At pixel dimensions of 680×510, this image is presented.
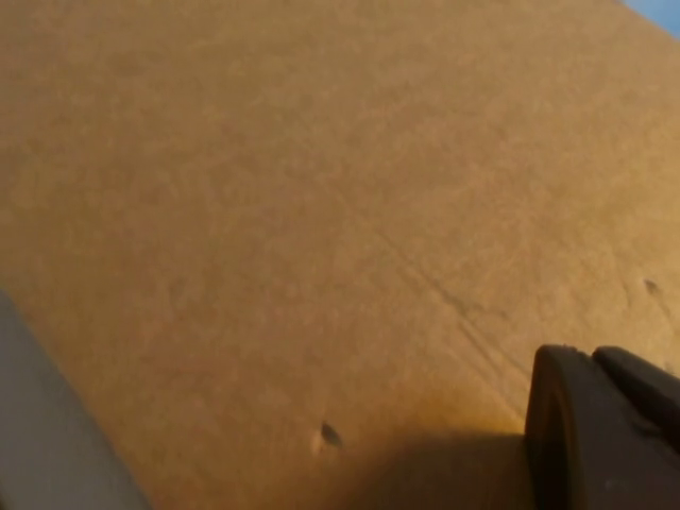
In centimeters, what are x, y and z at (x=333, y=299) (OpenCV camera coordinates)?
(0.0, 0.8, 15.0)

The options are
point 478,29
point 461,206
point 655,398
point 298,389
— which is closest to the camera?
point 655,398

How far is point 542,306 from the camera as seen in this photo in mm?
169

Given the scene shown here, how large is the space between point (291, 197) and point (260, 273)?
0.094 ft

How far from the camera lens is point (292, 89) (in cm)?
20.0

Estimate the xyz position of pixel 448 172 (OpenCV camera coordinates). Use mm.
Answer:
(35, -28, 195)

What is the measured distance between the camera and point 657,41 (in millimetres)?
306

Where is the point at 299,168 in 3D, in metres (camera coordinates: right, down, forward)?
(-0.009, -0.026, 0.177)

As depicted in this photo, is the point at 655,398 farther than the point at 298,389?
No

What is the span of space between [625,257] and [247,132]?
0.383 ft

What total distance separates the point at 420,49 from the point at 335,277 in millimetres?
123

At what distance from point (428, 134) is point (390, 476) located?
0.117m

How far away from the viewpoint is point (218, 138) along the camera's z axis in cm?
17.5

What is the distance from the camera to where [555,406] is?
101 mm

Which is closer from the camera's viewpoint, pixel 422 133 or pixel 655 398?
pixel 655 398

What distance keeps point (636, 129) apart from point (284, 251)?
16.2 cm

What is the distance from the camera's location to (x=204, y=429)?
0.121 m

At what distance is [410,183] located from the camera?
0.187 meters

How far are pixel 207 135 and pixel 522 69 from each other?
0.138m

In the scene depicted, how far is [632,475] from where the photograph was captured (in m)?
0.076

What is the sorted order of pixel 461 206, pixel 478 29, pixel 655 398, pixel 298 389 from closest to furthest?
pixel 655 398
pixel 298 389
pixel 461 206
pixel 478 29

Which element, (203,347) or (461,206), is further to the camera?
(461,206)

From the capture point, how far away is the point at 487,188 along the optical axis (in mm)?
195
